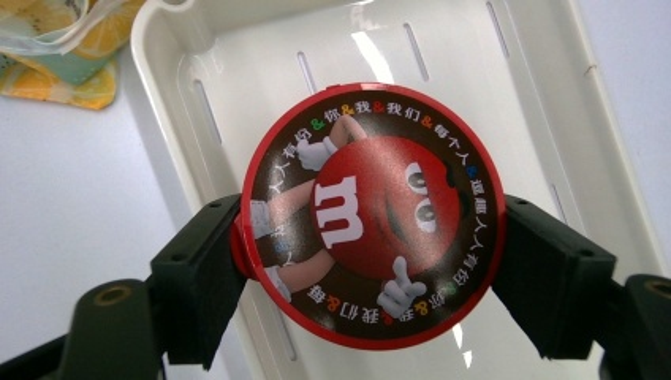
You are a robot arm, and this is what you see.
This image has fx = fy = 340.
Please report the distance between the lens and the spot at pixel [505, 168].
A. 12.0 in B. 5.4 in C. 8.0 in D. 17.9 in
C
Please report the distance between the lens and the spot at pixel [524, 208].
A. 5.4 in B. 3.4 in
B
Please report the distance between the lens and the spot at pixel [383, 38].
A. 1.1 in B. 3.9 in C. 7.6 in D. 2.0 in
C
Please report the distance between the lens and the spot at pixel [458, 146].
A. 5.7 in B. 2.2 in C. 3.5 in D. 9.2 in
C
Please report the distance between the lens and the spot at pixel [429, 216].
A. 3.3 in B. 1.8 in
A
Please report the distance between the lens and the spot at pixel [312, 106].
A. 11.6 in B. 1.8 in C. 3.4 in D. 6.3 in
C
